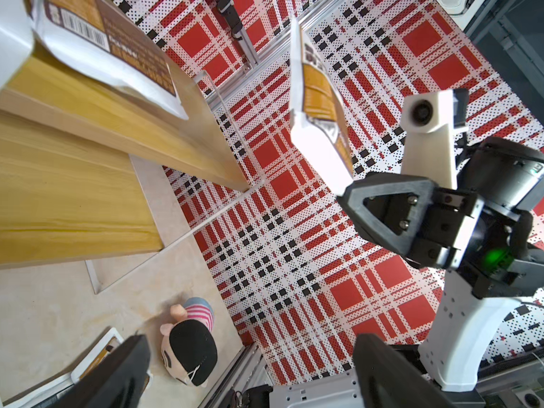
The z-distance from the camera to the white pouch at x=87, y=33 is 12.4 centimeters.
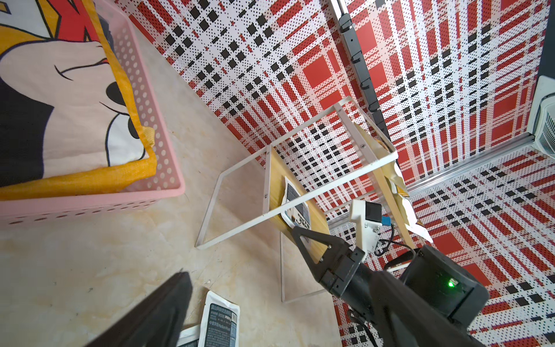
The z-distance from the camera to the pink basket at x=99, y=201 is 19.2 centimeters.
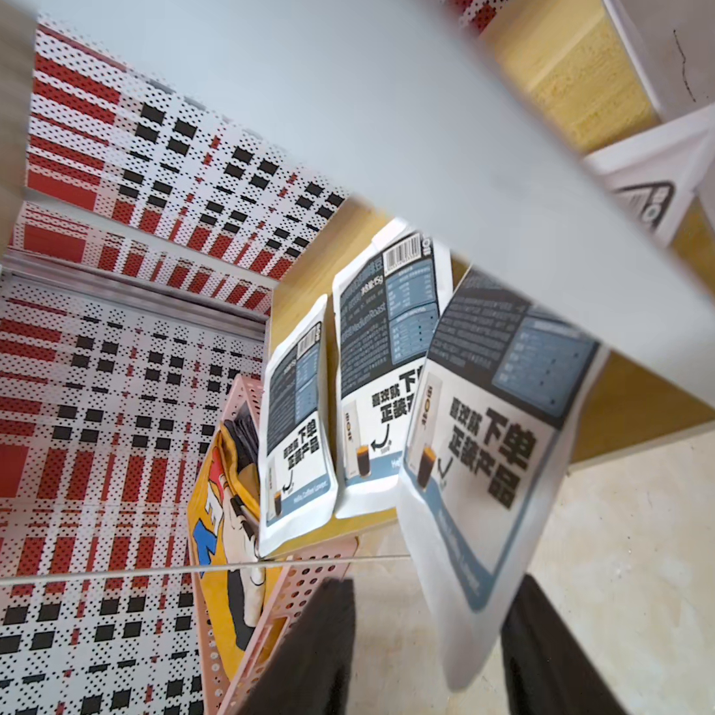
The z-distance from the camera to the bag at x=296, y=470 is 24.1 centimeters.
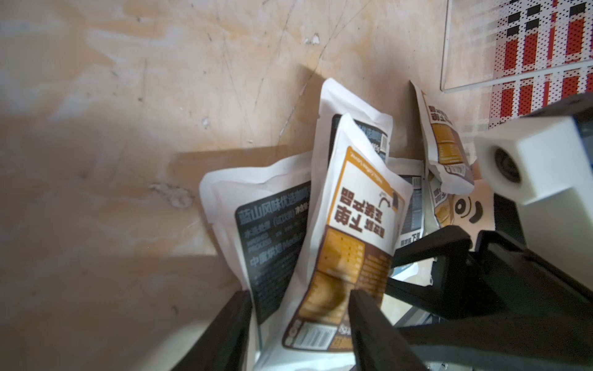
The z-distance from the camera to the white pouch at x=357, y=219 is 10.8 centimeters.
